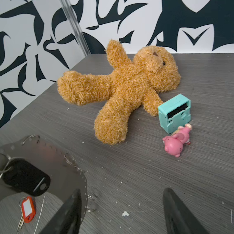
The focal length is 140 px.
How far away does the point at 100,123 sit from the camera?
0.910 ft

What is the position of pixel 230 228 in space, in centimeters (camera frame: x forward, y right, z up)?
(18.0, 15.3, -14.0)

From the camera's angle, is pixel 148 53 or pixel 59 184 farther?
pixel 148 53

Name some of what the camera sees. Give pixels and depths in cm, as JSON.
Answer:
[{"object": "grey curved strap", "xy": [54, 162], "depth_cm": 16.5}, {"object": "black fob", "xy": [26, 180], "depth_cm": 14.1}, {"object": "red tag", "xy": [28, 209], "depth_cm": 29.1}]

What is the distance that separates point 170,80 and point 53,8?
686mm

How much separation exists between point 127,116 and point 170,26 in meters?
0.42

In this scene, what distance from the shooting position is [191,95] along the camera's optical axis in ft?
1.17

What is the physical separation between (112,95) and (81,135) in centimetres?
13.7

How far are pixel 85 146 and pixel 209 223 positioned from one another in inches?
10.98

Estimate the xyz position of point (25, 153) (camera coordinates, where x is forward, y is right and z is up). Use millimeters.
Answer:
(146, -93, -35)

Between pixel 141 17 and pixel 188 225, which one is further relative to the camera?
pixel 141 17

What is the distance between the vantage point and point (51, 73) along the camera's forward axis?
748 mm

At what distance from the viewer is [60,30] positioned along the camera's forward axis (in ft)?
2.41

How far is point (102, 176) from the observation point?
0.29m

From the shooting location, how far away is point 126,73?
0.35m

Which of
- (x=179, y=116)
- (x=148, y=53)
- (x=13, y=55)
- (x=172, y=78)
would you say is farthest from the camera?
(x=13, y=55)

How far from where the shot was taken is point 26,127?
0.51m

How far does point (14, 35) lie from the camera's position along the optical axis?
0.60 m
